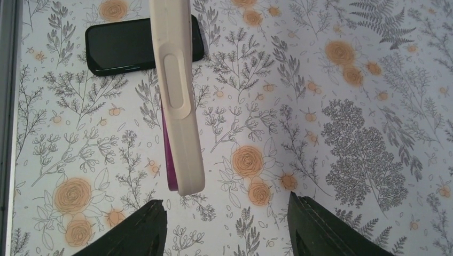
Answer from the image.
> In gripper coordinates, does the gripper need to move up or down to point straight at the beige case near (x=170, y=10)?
up
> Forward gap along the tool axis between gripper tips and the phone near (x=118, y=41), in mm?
252 millimeters
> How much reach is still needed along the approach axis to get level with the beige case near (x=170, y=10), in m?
0.014 meters
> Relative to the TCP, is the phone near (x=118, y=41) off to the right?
no
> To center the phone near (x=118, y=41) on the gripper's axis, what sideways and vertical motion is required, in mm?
left by 155 millimeters and up by 48 millimeters
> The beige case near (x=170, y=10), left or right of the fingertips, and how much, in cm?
left by 2.1 centimeters
